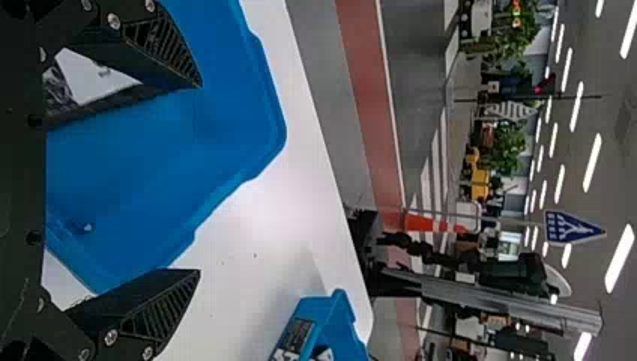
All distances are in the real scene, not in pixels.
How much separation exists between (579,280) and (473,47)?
5611 mm

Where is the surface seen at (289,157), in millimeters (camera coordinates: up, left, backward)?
(35, 47, -517)

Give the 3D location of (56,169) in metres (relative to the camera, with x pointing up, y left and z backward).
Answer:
(0.008, 0.199, -0.244)

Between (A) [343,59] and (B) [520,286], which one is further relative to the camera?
(A) [343,59]

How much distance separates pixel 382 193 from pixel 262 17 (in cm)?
311.0

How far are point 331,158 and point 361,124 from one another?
0.660 m

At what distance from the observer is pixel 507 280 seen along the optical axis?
5.703ft

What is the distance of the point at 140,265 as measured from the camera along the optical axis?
23.9cm

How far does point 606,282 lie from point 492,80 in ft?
20.746

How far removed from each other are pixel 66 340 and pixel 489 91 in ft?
35.240

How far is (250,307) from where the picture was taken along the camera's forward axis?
45.7cm

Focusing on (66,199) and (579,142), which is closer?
(66,199)

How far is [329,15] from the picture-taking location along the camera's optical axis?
2.201 metres

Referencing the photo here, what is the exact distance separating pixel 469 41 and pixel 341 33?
23.227 feet

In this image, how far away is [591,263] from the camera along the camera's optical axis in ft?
17.791

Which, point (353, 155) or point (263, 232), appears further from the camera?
point (353, 155)

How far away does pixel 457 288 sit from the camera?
1.888 metres

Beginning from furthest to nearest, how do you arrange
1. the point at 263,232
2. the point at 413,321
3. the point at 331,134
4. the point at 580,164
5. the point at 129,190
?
the point at 580,164 > the point at 413,321 > the point at 331,134 > the point at 263,232 > the point at 129,190

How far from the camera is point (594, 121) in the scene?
6071 mm

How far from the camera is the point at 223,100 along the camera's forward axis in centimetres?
35.1

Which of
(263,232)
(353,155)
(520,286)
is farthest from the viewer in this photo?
(353,155)

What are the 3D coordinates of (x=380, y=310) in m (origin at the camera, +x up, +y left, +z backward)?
(-1.497, -0.706, -3.693)

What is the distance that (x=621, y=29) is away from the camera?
5.313 metres
